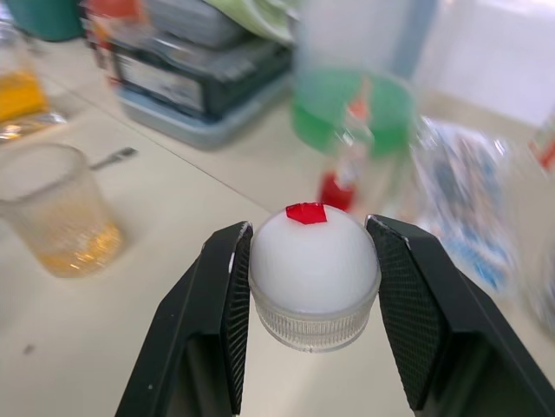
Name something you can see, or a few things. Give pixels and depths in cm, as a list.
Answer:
- white cap [315,269]: 8.6 cm

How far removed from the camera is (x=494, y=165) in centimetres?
39.2

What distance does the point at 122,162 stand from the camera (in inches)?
16.00

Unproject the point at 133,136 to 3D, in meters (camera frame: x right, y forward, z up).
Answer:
(-0.188, 0.444, 0.091)

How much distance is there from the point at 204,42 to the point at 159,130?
0.122 m

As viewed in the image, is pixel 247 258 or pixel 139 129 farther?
pixel 139 129

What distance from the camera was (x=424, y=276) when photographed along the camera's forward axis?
0.066 metres

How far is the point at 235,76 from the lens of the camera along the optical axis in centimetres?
40.4

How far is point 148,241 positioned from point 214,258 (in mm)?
276

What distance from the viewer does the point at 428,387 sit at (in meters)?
0.065

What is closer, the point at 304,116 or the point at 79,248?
the point at 79,248

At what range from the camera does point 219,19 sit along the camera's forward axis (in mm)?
379

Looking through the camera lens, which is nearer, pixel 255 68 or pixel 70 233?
pixel 70 233

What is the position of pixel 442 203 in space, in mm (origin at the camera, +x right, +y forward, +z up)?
(160, 325, 2)

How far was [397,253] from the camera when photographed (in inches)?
3.15

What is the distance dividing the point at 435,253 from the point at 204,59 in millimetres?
383

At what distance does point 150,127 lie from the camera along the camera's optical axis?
445 millimetres

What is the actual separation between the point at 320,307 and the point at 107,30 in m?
0.503
